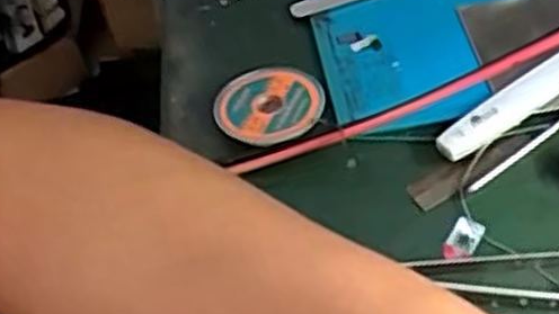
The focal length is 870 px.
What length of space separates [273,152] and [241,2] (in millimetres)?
102

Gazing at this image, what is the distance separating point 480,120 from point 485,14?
0.242ft

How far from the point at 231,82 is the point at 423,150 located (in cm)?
8.6

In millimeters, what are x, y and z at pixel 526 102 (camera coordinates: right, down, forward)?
(103, -23, 362)

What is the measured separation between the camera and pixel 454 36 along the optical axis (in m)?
0.399

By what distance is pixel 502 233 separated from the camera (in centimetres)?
33.8

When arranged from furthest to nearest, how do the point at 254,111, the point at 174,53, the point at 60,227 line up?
the point at 174,53 > the point at 254,111 > the point at 60,227

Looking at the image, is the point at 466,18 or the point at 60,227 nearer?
the point at 60,227

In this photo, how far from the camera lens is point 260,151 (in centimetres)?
35.1

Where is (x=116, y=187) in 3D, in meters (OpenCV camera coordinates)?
(-0.053, 0.010, 0.284)

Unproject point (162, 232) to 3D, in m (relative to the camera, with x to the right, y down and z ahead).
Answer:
(-0.036, 0.023, 0.272)

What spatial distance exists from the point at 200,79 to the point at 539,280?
165mm

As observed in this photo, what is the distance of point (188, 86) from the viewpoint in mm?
387

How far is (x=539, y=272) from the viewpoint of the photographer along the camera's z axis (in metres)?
0.321

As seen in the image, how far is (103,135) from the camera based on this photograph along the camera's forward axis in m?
0.304

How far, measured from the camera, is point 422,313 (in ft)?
0.767

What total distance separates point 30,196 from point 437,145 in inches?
6.23

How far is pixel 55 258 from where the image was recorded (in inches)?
11.12

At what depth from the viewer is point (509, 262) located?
1.063 ft

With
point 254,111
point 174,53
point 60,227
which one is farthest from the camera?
point 174,53

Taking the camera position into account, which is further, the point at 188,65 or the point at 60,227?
the point at 188,65

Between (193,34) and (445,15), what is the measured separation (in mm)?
119
